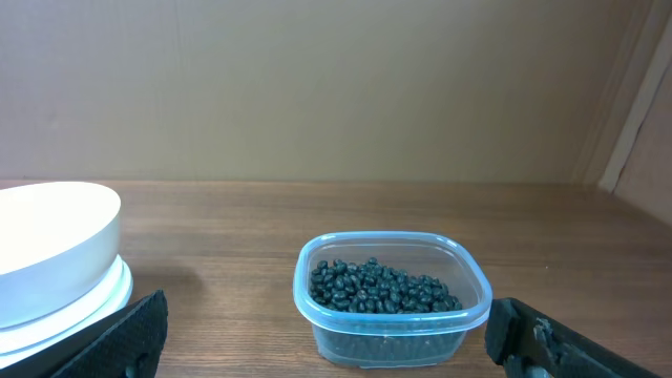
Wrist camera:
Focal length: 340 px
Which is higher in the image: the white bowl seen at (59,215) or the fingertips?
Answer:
the white bowl seen at (59,215)
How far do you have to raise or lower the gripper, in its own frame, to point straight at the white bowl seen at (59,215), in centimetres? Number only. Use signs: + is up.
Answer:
-10.6
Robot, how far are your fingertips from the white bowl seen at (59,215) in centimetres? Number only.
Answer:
39.8
